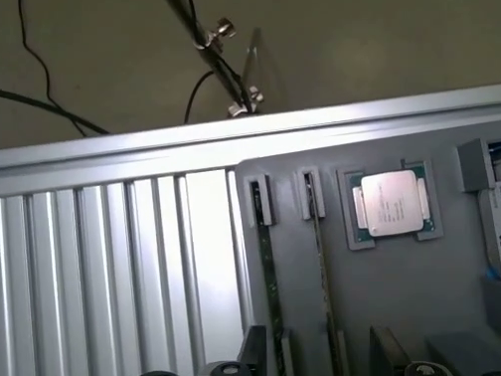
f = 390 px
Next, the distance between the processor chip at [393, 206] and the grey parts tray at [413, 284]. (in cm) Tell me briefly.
About 5.9cm.
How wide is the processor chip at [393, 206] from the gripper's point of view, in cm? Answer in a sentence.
That'd be about 3.8cm.
